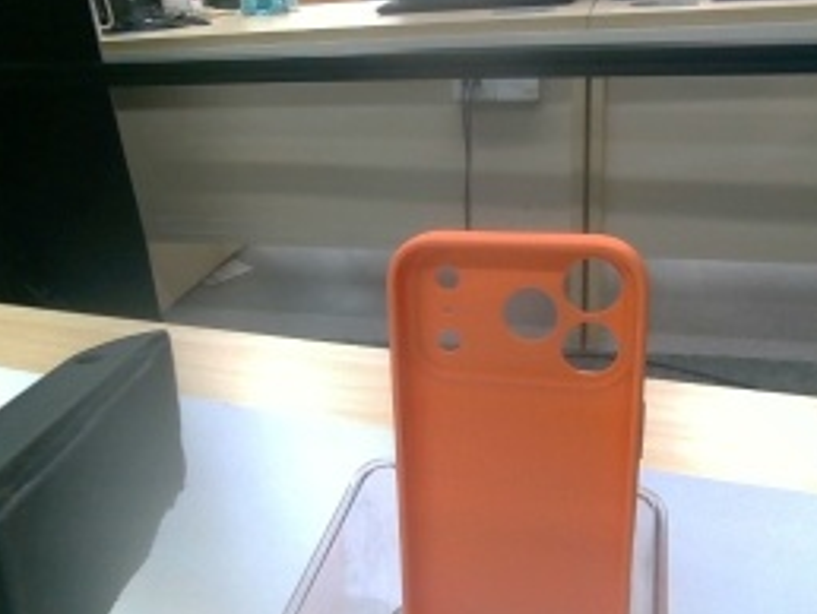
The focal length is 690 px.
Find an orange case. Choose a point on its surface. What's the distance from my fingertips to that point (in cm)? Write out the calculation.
Where the fingertips would meet: at (500, 349), depth ≈ 11.2 cm
Orange case: at (517, 425), depth ≈ 21.3 cm
Forward = object depth − fingertip depth = 21.3 − 11.2 = 10.1 cm
Right of the fingertips ≈ 1.4 cm
Down from the fingertips ≈ 3.0 cm
Total distance = √(forward² + right² + down²) = √(10.1² + 1.4² + 3.0²) = 10.6 cm
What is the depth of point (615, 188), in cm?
140.4
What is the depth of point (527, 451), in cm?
21.5
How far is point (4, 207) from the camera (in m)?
1.41
